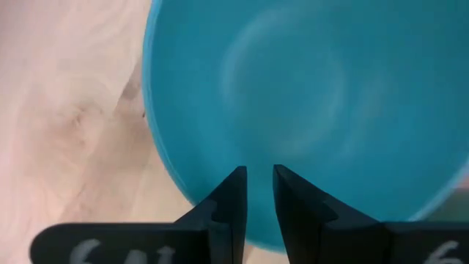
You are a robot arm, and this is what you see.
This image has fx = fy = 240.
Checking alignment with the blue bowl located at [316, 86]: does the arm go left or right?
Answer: Should be right.
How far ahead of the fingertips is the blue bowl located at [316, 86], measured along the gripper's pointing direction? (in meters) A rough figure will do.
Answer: 0.06 m along the approach axis.
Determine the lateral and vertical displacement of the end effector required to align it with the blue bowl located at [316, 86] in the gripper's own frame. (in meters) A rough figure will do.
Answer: It's 0.04 m right and 0.03 m up.
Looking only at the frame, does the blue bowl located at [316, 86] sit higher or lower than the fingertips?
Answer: In the frame, the blue bowl located at [316, 86] appears higher than the fingertips.
